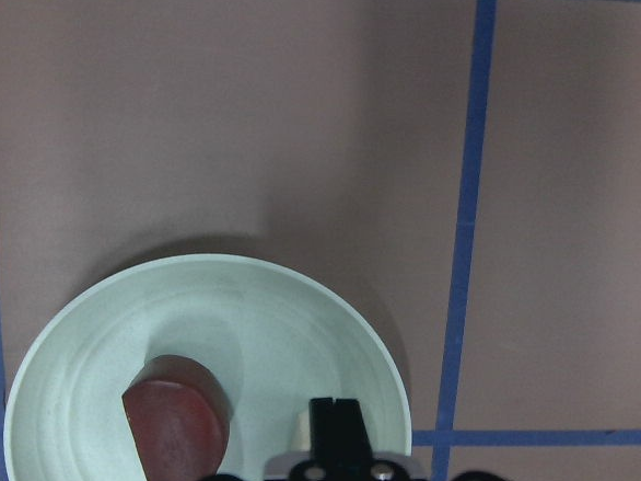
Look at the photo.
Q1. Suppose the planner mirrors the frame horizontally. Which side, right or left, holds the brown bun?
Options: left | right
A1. right

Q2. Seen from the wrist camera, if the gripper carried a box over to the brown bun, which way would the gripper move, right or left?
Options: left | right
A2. left

